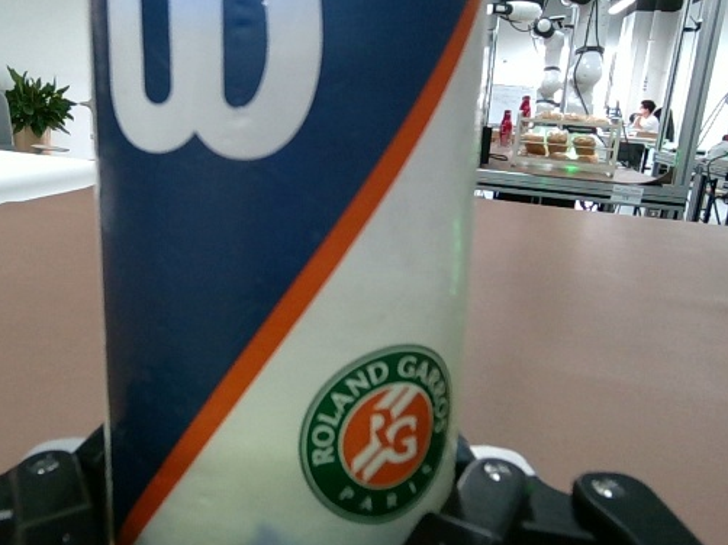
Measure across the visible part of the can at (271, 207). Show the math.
Physical span ≈ 5.6 cm
Opposite edges: (100, 207), (470, 207)
Apparent span = 470 − 100 = 370 px
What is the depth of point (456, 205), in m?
0.084
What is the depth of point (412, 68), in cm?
7.4
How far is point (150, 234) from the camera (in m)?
0.078
